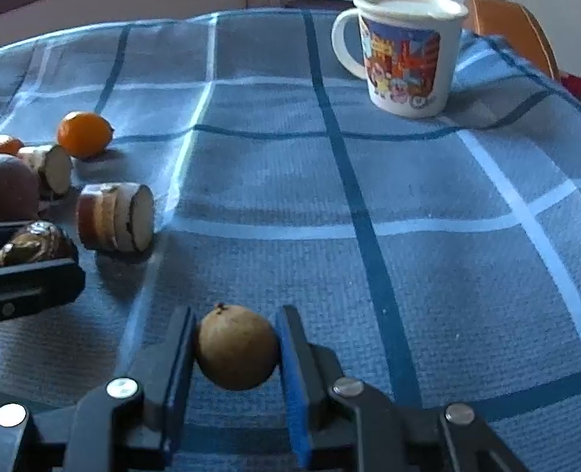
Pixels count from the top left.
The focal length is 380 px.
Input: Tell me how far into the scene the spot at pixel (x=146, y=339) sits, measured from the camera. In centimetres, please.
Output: About 13.3cm.
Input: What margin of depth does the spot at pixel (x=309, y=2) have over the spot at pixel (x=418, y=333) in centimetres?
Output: About 173.7cm.
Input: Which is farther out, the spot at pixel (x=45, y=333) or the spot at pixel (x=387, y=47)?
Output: The spot at pixel (x=387, y=47).
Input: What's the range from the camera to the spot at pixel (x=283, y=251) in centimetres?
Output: About 18.1cm.
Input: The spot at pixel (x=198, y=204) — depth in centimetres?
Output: About 19.7cm.
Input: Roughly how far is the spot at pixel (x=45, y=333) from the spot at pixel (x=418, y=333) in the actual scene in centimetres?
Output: About 16.0cm.
